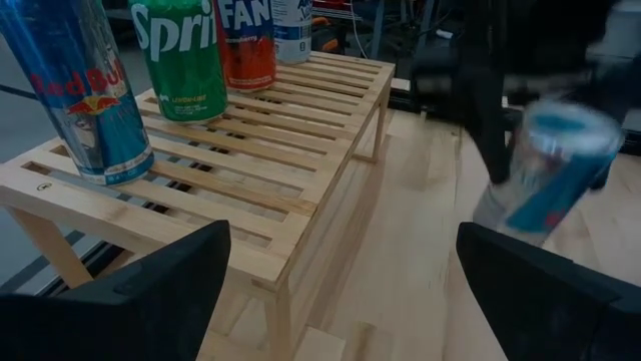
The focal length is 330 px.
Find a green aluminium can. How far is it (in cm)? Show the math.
Location: (174, 23)
Endpoints: (147, 64), (218, 54)
Apparent span = √((218 − 147)² + (64 − 54)²) = 72 px
Real span ≈ 5.9 cm
Depth = focal length × real span / apparent span = 330 × 5.9 / 72 = 27.0 cm
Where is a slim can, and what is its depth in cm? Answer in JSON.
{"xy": [56, 31], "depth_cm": 17.4}
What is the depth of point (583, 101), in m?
0.212
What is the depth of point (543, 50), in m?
0.216
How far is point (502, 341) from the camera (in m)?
0.088
